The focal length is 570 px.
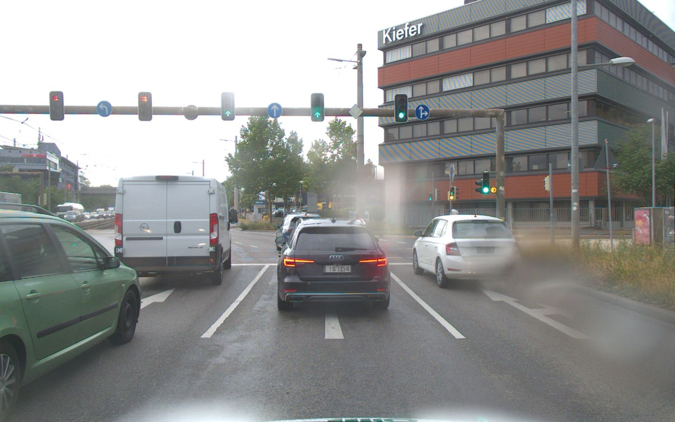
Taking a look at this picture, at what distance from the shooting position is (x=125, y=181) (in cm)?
1112

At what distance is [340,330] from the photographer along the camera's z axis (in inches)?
312

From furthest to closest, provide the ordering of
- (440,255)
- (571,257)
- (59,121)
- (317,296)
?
(59,121) > (571,257) > (440,255) > (317,296)

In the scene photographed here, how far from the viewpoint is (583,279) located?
11601 millimetres

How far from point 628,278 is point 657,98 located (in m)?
55.5

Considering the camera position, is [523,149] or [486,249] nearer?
[486,249]

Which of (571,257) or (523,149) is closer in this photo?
(571,257)

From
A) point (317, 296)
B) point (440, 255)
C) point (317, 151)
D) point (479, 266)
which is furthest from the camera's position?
point (317, 151)

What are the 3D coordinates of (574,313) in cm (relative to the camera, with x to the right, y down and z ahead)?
(351, 153, 861)

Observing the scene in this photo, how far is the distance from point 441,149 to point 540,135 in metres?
10.2

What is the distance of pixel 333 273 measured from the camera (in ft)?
26.6

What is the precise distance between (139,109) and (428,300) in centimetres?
1568

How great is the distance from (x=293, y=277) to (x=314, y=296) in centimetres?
38

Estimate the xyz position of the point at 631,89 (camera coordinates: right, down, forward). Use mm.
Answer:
(26409, -10327, 51911)

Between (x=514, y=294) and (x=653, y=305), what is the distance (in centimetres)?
271

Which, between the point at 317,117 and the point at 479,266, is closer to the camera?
the point at 479,266

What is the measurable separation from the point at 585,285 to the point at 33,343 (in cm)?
974

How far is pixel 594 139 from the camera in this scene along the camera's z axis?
4573 centimetres

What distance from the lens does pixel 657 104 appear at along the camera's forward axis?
57.5 m

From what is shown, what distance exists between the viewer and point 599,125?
4588cm

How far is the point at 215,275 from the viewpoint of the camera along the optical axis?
11293mm

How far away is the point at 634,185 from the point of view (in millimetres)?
42344

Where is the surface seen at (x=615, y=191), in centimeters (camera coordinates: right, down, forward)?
(2157, -118, 4486)
